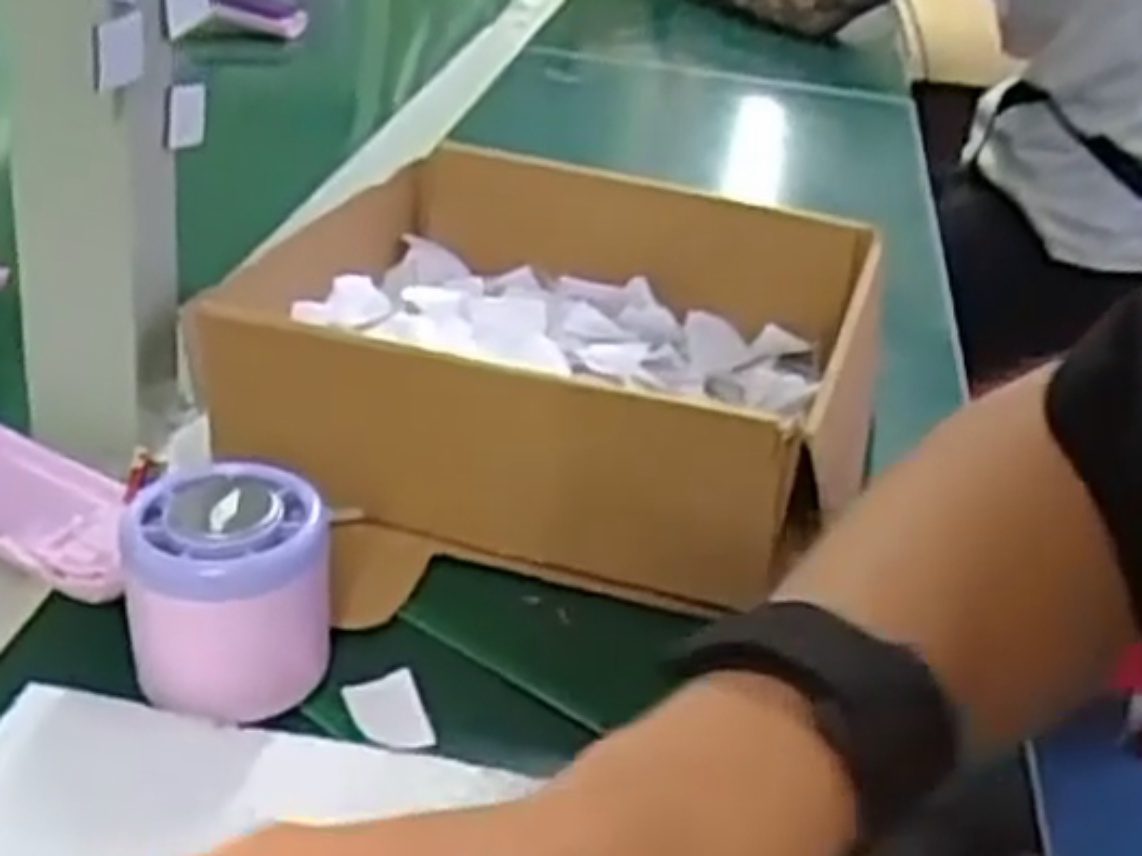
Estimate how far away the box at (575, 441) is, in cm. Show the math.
Endpoints: (190, 375), (876, 375)
True size ≈ 26.1 cm
Apparent size = 876 - 190 = 686 px
Focal length ≈ 1490 px
Distance from the camera = focal length * true size / apparent size = 1490 * 26.1 / 686 = 56.7 cm
